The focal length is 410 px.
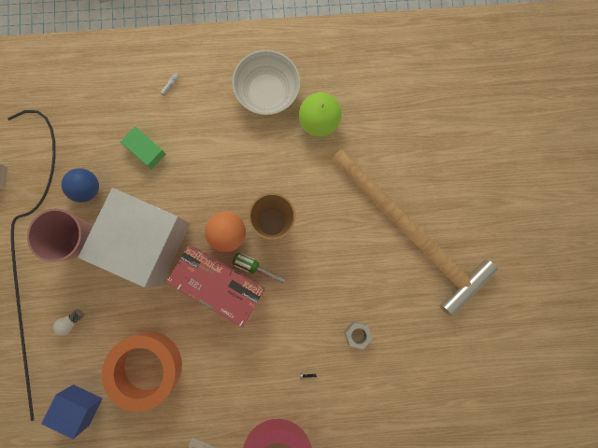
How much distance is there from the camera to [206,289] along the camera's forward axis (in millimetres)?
609

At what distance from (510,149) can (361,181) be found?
0.924 ft

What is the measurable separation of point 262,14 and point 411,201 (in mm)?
1267

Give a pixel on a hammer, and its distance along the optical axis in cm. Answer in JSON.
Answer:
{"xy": [420, 239], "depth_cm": 69.3}

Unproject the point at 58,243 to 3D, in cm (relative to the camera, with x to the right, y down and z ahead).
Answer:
(-38.7, 3.1, 63.6)

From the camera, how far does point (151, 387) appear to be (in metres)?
0.659

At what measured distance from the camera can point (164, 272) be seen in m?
0.662

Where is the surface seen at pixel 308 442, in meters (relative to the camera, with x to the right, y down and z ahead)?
(0.015, 0.344, 0.643)

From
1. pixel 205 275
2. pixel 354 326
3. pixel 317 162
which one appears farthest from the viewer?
pixel 317 162

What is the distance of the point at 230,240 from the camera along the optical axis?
0.635m

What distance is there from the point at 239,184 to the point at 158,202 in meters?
0.144

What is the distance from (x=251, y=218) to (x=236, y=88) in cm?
24.1

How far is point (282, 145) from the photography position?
2.366ft

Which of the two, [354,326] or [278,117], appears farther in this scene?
[278,117]

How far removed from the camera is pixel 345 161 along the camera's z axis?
0.699 meters

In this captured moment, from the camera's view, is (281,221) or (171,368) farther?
(281,221)

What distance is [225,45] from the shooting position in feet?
2.414

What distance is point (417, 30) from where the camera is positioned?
30.06 inches
